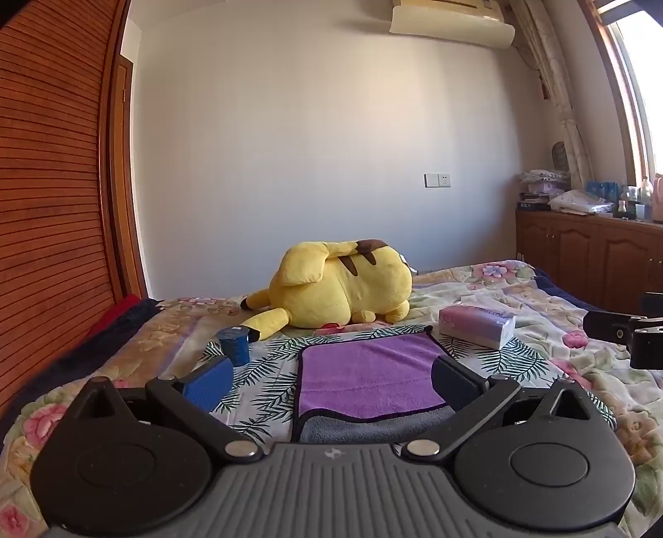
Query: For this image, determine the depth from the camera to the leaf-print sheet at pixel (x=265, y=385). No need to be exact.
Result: About 0.49 m
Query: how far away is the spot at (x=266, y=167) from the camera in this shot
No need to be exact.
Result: About 1.62 m
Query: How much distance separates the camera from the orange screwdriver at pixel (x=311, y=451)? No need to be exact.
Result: I can't tell, because I don't see any orange screwdriver.
